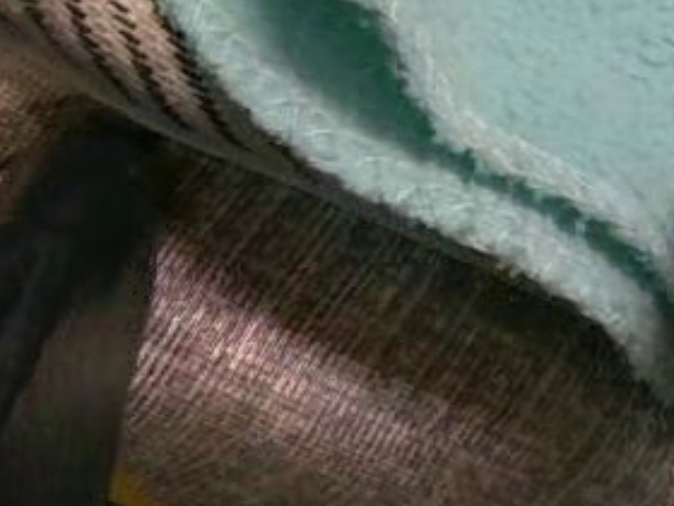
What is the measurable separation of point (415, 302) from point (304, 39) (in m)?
0.03

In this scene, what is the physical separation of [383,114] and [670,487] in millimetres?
59

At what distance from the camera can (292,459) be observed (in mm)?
112

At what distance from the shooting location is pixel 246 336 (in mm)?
101

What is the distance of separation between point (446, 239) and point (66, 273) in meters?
0.03

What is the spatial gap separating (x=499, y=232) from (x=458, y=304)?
0.78 inches

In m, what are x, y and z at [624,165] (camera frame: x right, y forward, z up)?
(0.029, 0.097, 0.009)

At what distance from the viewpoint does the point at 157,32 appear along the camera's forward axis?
3.12 inches

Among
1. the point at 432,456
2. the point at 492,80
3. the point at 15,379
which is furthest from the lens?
the point at 432,456

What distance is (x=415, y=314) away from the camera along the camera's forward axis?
10.3 centimetres

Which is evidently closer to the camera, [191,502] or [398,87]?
[398,87]

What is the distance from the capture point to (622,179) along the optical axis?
96 millimetres

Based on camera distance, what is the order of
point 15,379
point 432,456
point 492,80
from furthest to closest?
point 432,456, point 492,80, point 15,379

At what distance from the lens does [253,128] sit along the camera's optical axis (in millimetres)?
82

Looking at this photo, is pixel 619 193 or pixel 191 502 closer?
pixel 619 193

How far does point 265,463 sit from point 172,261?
2.8cm

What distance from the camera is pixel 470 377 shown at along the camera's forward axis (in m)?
0.11

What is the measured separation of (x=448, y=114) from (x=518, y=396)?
0.125 feet

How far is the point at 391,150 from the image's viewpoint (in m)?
0.08

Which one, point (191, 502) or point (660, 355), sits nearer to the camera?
point (660, 355)

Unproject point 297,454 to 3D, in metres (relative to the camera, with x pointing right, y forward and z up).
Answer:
(-0.004, 0.111, -0.022)

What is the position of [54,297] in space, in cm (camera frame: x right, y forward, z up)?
(-2.0, 7.2, -0.3)

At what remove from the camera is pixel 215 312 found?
0.327 feet
